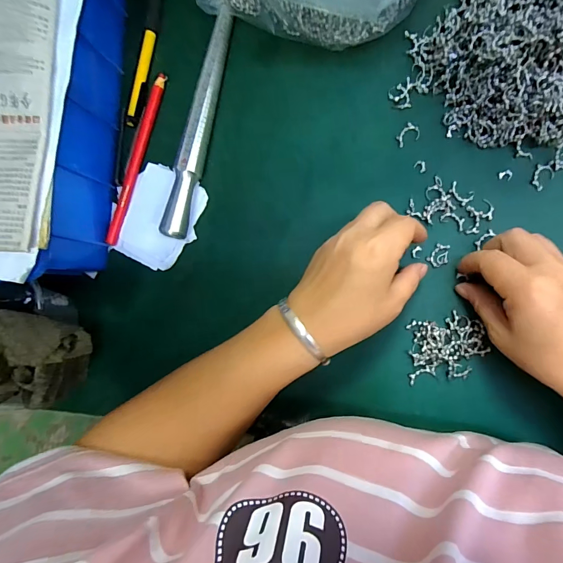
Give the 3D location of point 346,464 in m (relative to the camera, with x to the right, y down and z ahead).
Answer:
(0.036, 0.096, 0.183)

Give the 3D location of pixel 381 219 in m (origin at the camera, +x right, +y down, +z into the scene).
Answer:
(0.073, -0.044, 0.246)

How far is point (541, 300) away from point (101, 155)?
373 millimetres

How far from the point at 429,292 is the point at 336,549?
8.15 inches

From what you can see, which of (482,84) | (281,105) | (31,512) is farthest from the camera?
(281,105)

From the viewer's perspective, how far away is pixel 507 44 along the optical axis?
254 mm

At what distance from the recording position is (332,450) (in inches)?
7.46

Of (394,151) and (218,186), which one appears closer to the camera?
(394,151)

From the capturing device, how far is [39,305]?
29.7 cm

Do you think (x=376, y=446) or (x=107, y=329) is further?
(x=107, y=329)

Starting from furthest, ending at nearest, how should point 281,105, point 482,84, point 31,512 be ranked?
point 281,105 > point 482,84 > point 31,512

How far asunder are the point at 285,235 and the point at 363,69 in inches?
6.43

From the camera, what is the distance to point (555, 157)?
27.2cm

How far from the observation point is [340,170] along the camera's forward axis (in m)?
0.310

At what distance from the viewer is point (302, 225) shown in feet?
1.034

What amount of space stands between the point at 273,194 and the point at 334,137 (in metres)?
0.073

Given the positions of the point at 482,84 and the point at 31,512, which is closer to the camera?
the point at 31,512

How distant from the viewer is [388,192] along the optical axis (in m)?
0.302

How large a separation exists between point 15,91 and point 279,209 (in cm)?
19.6

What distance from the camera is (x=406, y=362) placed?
11.48 inches

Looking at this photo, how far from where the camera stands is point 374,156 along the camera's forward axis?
12.06 inches

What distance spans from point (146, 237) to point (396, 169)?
23.5 centimetres

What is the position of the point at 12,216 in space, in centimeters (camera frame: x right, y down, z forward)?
(-17.3, -4.3, 25.6)
